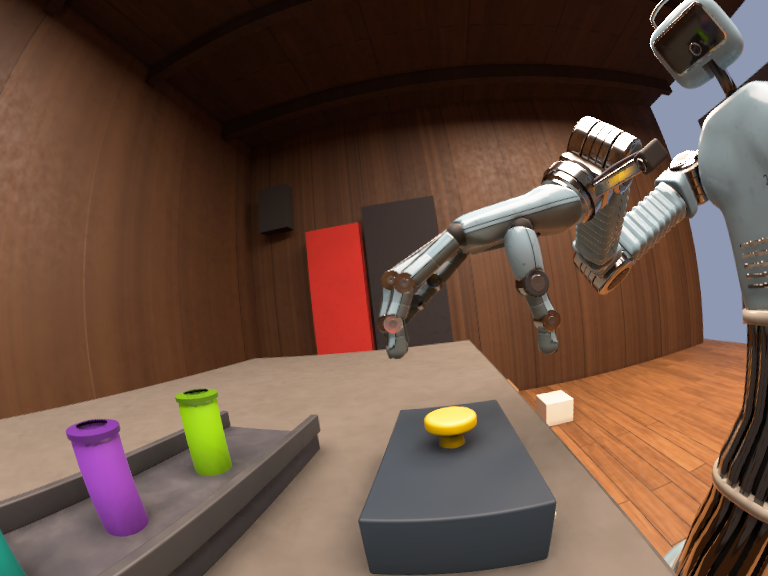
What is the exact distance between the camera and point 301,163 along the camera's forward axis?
130.80 inches

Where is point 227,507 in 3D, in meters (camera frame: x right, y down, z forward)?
(-0.110, 0.154, 0.161)

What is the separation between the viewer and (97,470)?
0.11 meters

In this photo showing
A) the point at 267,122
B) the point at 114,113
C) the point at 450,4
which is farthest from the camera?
the point at 267,122

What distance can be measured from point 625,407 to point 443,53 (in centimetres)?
334.0

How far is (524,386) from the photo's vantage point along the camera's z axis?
9.180ft

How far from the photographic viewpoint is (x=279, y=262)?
129.69 inches

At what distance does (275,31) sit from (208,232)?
1898mm

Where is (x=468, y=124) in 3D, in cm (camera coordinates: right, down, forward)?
(93.4, -180.7, 302.5)

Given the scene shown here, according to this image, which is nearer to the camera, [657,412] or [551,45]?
[657,412]

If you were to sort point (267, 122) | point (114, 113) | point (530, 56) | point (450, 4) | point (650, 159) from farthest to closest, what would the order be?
point (267, 122) > point (530, 56) > point (450, 4) > point (114, 113) > point (650, 159)

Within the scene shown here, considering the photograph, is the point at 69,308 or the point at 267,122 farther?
the point at 267,122

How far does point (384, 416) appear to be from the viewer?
1.491 ft

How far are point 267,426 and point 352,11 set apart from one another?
2.62 meters

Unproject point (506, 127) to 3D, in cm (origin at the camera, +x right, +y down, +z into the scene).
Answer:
(136.0, -178.2, 295.2)

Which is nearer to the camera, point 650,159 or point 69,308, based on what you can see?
point 650,159

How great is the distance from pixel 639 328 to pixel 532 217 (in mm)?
3614

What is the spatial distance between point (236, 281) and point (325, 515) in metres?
3.19

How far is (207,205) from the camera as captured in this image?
2.60 m

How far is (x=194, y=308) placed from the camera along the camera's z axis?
2321mm

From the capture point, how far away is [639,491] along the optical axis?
0.84m

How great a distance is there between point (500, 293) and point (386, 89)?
7.405ft

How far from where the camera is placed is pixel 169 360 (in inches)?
76.25
